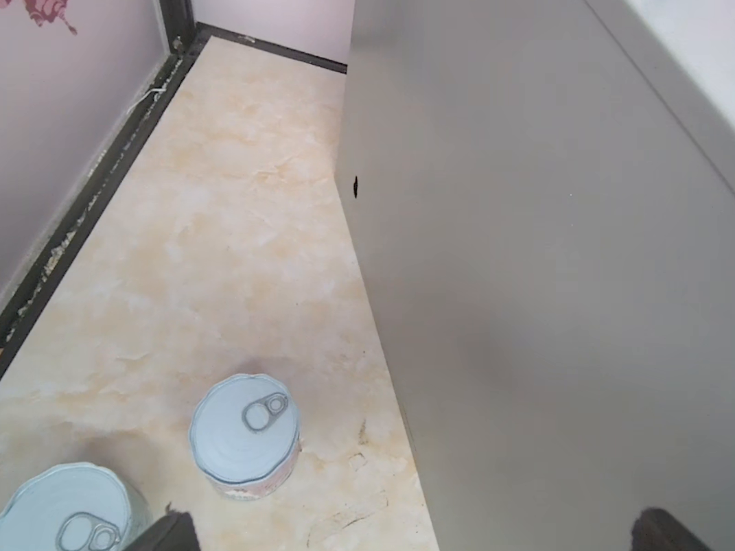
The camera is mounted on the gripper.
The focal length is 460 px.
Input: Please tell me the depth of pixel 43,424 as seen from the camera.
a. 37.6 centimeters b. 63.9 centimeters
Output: a
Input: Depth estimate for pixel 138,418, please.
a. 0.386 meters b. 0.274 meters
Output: a
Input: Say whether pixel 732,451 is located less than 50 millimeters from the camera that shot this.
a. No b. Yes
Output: a
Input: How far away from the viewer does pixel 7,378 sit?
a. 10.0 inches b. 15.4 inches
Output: b
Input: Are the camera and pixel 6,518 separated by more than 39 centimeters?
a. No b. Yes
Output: a
